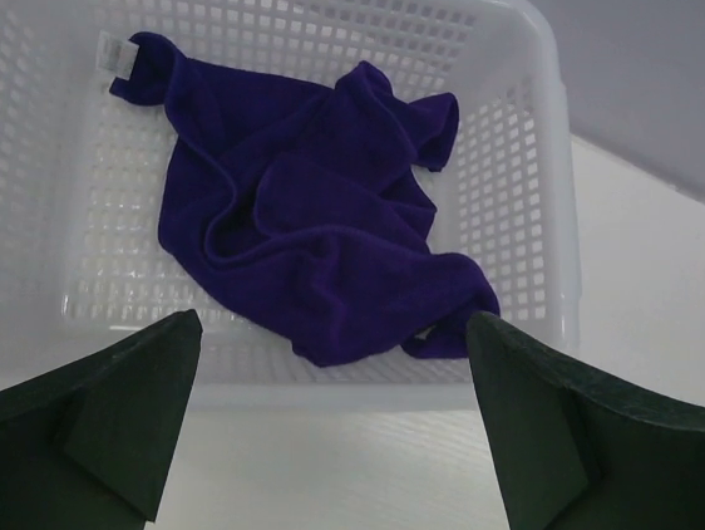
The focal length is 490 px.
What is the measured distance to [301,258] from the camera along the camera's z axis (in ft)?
0.992

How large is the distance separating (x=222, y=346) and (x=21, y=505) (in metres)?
0.262

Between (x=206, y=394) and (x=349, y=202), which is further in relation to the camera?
(x=349, y=202)

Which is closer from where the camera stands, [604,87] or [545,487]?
[545,487]

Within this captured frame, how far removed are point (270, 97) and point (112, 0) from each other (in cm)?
11.1

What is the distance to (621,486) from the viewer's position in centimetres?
6.5

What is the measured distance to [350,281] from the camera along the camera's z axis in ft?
0.996

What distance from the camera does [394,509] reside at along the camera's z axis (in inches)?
13.28

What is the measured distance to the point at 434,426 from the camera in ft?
1.163

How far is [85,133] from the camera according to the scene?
330 millimetres

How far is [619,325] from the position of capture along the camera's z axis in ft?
1.327

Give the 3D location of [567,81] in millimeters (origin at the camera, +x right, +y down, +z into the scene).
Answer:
(167, -142, 378)

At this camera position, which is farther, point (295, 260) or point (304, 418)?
point (304, 418)

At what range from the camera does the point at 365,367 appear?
288 mm

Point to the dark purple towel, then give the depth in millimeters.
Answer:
(311, 235), 308 millimeters

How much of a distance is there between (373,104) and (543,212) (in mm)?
128

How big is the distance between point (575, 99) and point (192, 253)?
0.319 metres

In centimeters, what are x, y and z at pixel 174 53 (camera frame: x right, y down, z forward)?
(-11.4, -13.5, 31.3)

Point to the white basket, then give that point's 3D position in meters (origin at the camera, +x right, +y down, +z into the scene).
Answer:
(537,147), at (0.115, -0.073, 0.306)
